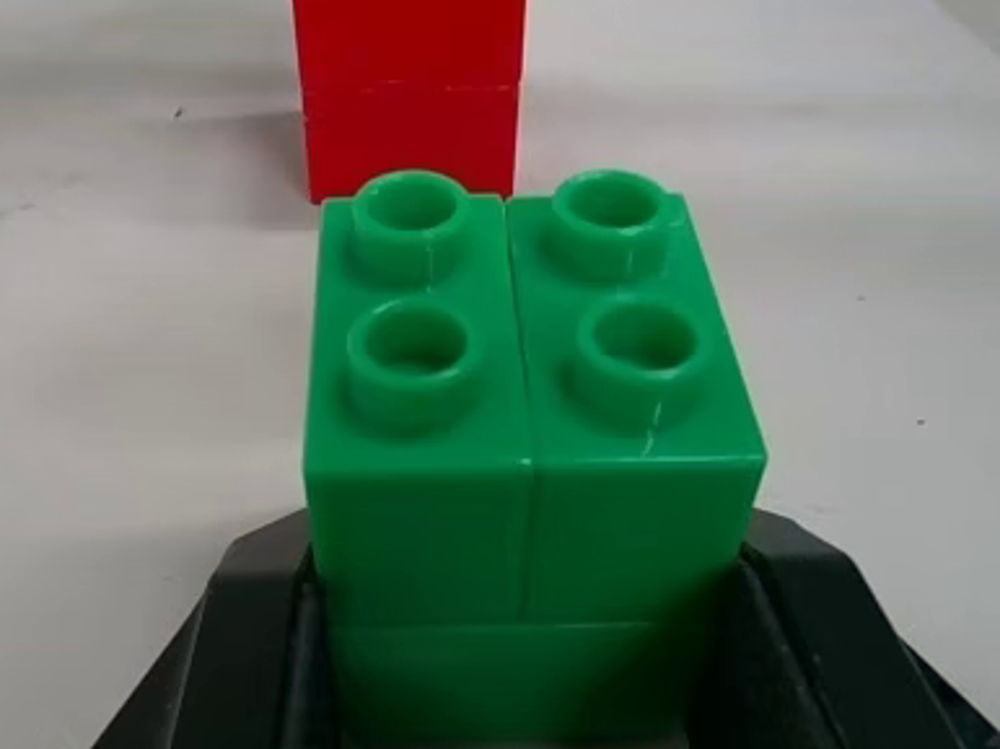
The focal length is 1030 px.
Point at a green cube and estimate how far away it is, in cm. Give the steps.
Position in the image: (418, 421)
Opposite edges: (309, 399), (524, 399)
Span in the image = 524 - 309 = 215 px
Physical span ≈ 1.6 cm
Depth = focal length * physical span / span in the image = 1030 * 1.6 / 215 = 7.7 cm
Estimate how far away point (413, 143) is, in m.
0.151
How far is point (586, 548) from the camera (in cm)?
7.6
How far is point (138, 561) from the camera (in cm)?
10.4
